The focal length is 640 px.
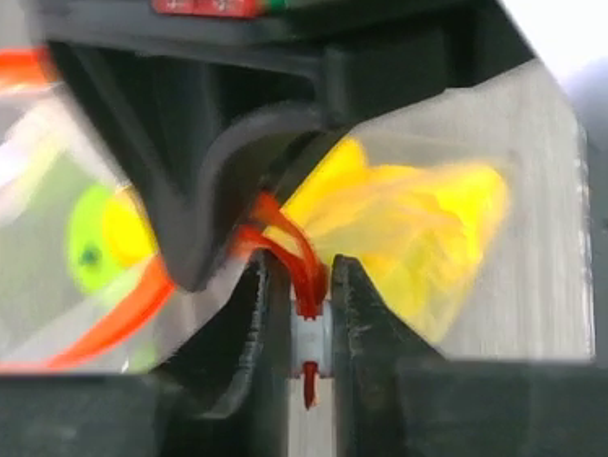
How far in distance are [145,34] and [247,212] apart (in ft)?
0.21

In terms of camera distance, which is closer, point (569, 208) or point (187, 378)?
point (187, 378)

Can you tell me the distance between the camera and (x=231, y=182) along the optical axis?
0.421ft

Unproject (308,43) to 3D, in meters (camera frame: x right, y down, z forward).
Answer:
(0.001, -0.023, 0.077)

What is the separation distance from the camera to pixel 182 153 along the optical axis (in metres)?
0.14

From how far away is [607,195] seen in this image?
370mm

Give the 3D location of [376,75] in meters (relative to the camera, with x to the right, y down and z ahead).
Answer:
(0.009, -0.019, 0.079)

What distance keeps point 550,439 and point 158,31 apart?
0.244 feet

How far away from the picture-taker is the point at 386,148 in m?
0.39

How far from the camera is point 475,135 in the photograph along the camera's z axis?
1.249ft

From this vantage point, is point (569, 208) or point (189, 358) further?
point (569, 208)

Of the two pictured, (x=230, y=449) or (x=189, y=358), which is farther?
(x=189, y=358)

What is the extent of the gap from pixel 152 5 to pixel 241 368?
51 millimetres

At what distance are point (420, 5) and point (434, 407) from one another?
0.06 metres

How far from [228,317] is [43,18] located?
78mm

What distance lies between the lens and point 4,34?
1.505 feet

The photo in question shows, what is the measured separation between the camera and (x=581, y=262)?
0.36m

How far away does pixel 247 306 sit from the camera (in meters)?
0.11

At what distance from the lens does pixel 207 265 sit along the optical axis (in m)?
0.16

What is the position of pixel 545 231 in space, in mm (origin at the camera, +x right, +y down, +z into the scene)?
(140, 2, 366)

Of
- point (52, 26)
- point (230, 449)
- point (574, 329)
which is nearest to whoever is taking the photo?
point (230, 449)

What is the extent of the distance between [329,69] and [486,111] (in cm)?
32.7

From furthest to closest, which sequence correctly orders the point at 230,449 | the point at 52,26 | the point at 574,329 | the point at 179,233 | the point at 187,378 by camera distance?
the point at 574,329, the point at 179,233, the point at 52,26, the point at 187,378, the point at 230,449
